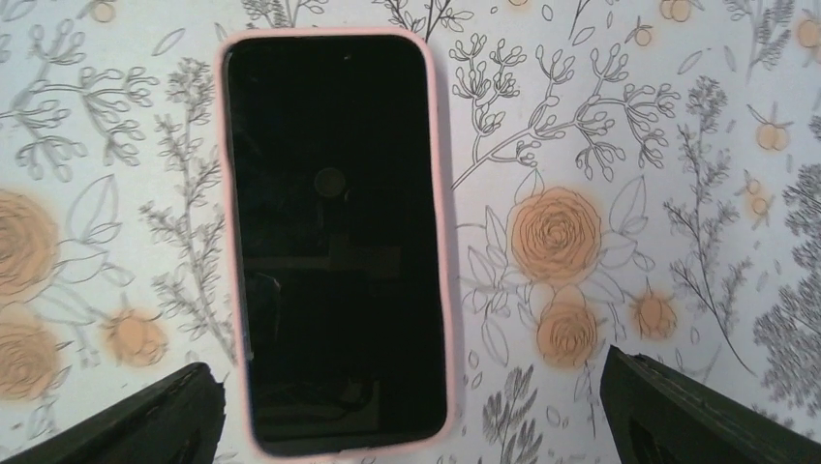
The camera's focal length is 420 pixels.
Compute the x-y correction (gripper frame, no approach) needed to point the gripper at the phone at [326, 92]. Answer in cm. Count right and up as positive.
-3, 5

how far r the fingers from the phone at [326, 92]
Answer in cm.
10

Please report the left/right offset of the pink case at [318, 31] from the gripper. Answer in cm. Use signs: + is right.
-4

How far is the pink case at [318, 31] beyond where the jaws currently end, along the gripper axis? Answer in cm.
9

